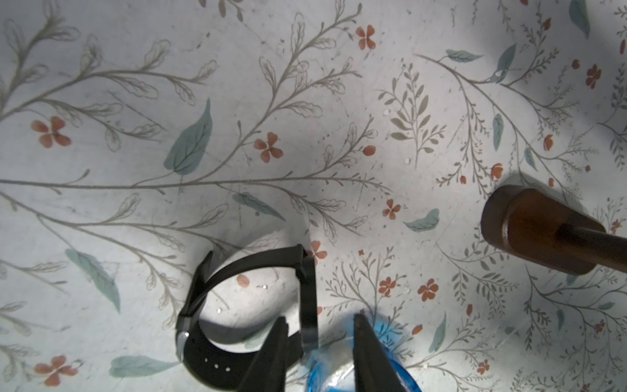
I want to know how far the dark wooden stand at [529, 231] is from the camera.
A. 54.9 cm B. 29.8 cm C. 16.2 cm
C
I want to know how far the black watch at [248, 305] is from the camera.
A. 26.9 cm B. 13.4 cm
B
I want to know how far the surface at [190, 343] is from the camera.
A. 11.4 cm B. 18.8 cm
A
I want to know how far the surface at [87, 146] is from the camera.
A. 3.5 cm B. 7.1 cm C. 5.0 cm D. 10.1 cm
D
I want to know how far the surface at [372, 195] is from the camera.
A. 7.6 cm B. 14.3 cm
B
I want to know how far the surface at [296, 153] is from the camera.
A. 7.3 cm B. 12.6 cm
B
